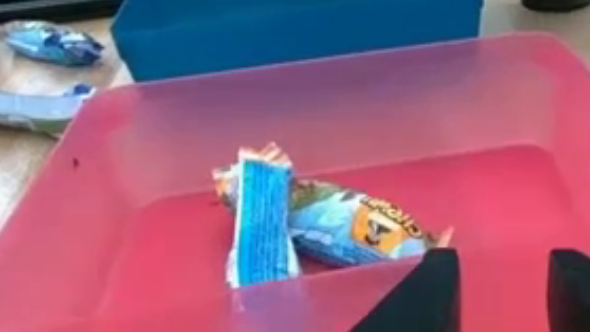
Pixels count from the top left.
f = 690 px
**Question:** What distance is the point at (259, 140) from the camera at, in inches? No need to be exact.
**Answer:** It's roughly 16 inches from the lens.

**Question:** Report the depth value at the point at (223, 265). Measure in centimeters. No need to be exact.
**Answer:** 35 centimeters.

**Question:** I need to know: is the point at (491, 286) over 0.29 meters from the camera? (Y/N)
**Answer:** N

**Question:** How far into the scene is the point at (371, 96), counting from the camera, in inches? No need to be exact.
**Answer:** The point at (371, 96) sits about 15 inches away.

